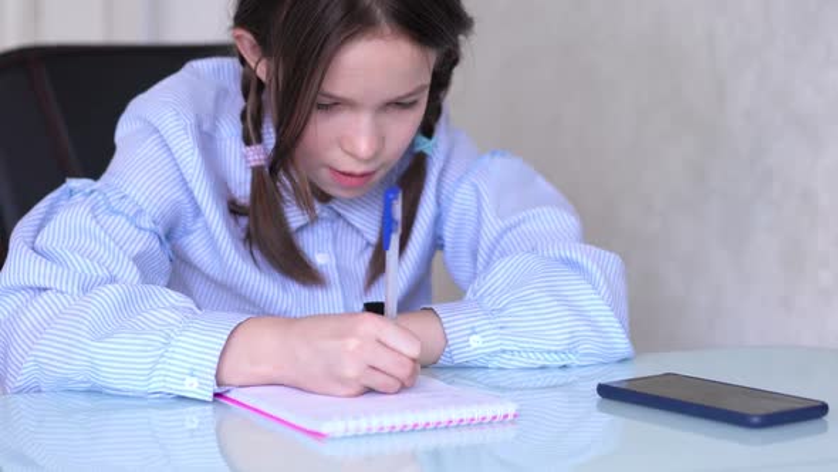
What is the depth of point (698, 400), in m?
1.508
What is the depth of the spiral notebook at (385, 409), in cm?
148.3
